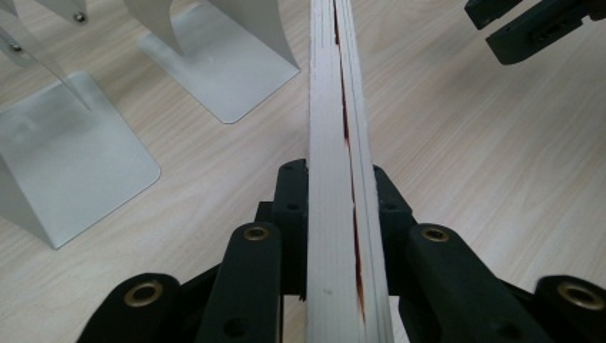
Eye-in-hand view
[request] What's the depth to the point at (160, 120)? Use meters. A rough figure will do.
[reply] Looks like 0.25 m.
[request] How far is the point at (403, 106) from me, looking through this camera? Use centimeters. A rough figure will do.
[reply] Roughly 27 cm.
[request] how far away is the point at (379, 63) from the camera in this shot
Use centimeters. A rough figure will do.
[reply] 29 cm or so.
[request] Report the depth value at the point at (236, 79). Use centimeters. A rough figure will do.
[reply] 27 cm or so.
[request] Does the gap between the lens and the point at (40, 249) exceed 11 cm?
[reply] Yes.
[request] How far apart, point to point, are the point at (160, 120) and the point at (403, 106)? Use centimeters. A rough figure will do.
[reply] I get 20 cm.
